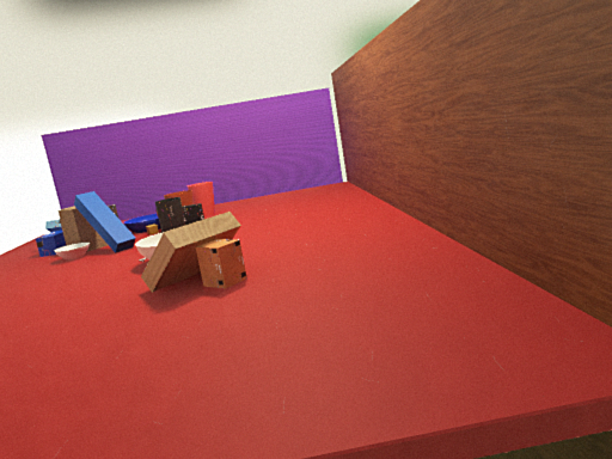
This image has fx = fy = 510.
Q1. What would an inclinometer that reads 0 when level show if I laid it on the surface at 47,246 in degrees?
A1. 90 degrees.

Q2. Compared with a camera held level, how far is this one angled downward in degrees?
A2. 11 degrees.

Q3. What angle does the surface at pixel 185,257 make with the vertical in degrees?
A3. 50 degrees.

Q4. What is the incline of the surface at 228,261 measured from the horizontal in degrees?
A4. 90 degrees.

